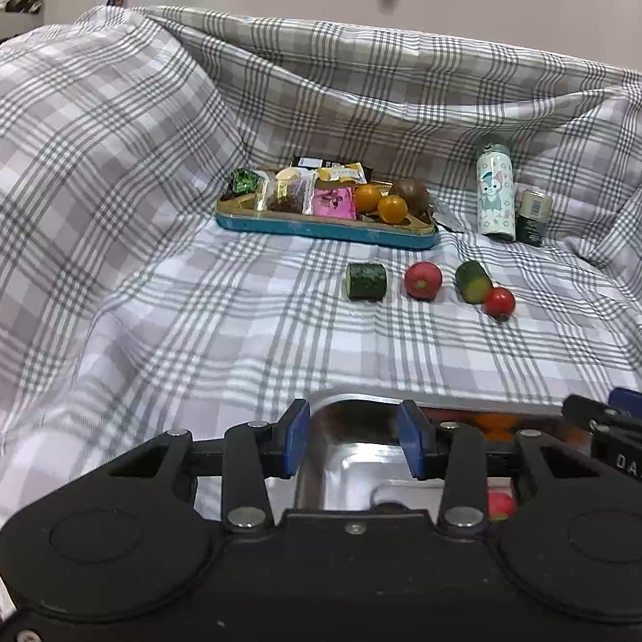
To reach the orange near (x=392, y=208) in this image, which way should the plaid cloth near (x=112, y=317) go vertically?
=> up
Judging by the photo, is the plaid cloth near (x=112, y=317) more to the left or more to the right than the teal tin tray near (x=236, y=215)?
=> left
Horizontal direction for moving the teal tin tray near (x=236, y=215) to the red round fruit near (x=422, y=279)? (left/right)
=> right
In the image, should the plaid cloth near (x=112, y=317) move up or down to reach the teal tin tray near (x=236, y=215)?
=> up
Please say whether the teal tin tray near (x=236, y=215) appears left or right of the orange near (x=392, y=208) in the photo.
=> left
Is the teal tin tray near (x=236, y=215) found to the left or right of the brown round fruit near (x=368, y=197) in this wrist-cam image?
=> left
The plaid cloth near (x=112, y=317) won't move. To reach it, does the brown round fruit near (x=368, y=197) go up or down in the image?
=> down
